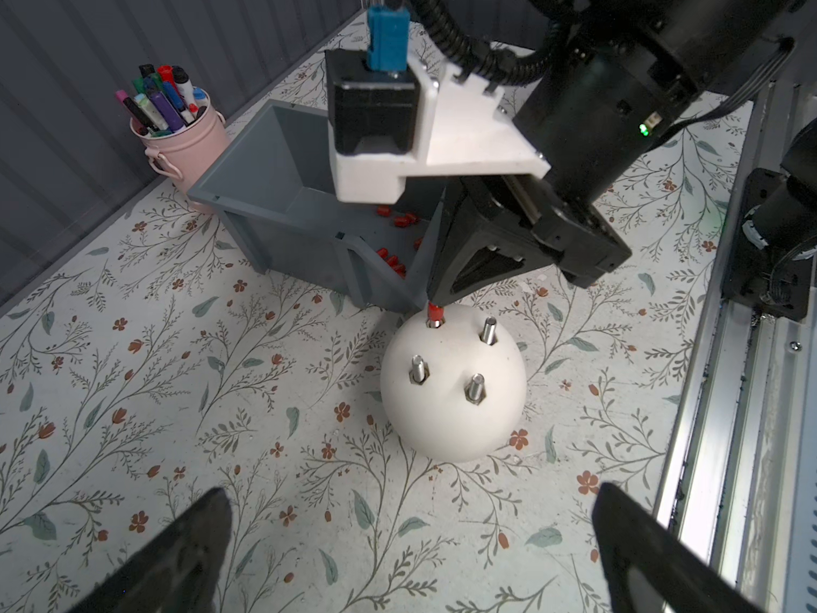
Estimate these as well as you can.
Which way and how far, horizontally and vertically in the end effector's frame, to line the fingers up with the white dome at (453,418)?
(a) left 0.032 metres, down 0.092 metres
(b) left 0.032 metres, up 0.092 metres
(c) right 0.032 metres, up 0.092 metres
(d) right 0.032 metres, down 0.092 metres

d

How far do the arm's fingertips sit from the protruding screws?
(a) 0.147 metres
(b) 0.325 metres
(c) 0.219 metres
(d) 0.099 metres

a

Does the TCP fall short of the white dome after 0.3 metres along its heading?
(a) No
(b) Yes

a

